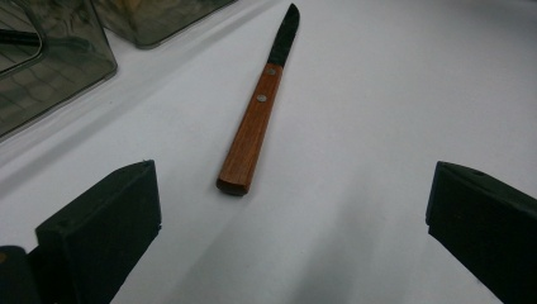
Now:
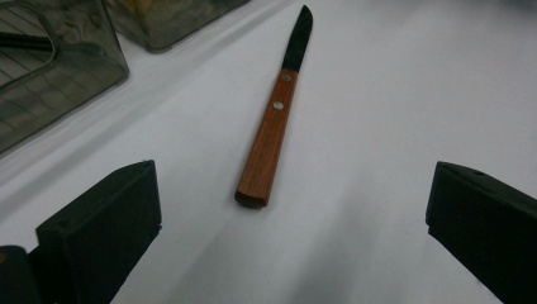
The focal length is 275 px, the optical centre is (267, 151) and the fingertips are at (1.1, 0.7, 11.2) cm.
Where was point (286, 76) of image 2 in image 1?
[271, 70]
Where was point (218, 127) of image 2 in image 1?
[203, 119]
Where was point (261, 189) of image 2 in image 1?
[241, 176]
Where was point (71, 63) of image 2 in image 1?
[59, 58]
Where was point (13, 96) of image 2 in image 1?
[1, 89]
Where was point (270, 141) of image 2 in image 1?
[252, 131]
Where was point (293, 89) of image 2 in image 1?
[277, 82]
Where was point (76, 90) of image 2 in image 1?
[64, 84]
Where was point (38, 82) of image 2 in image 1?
[26, 76]
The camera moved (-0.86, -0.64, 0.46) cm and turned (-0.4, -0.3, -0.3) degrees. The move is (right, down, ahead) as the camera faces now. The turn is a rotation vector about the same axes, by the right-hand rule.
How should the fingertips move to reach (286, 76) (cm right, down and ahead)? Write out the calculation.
In image 1: (271, 70)
Lens distortion: small
With the camera's turn undone = (271, 70) rotated by (0.4, 0.3, 0.3) degrees = (273, 68)
Parallax in x = 273 - 286 = -13 px
Pixels from centre = 273 - 267 = 6 px
Depth = (focal length * move right - pixels from centre * move ahead) / parallax = (275 * (-0.86) - 6 * 0.46) / (-13) = (-236.5 - 2.76) / (-13) = -239.26 / (-13) = 18.4 cm
Right of the camera = (x - centre x) * depth / focal length = (286 - 267) * 18.4 / 275 = 1.3 cm
Down from the camera = (y - centre y) * depth / focal length = (76 - 151) * 18.4 / 275 = -5.0 cm
From the fingertips = (right, down, depth) - fingertips = (1.3, -5.0, 18.4) - (1.1, 0.7, 11.2) = (0.2, -5.7, 7.2) cm
Would the fingertips close on that exact spot? no
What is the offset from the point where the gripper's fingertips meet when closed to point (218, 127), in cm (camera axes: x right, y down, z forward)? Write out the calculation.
In image 1: (203, 119)
Lens distortion: small
With the camera's turn undone = (203, 119) rotated by (0.4, 0.3, 0.3) degrees = (205, 117)
Parallax in x = 205 - 218 = -13 px
Pixels from centre = 205 - 267 = -62 px
Depth = (focal length * move right - pixels from centre * move ahead) / parallax = (275 * (-0.86) - (-62) * 0.46) / (-13) = (-236.5 - (-28.52)) / (-13) = -207.98 / (-13) = 16.0 cm
Right of the camera = (x - centre x) * depth / focal length = (218 - 267) * 16.0 / 275 = -2.9 cm
Down from the camera = (y - centre y) * depth / focal length = (127 - 151) * 16.0 / 275 = -1.4 cm
From the fingertips = (right, down, depth) - fingertips = (-2.9, -1.4, 16.0) - (1.1, 0.7, 11.2) = (-4.0, -2.1, 4.8) cm
Would the fingertips close on that exact spot? no
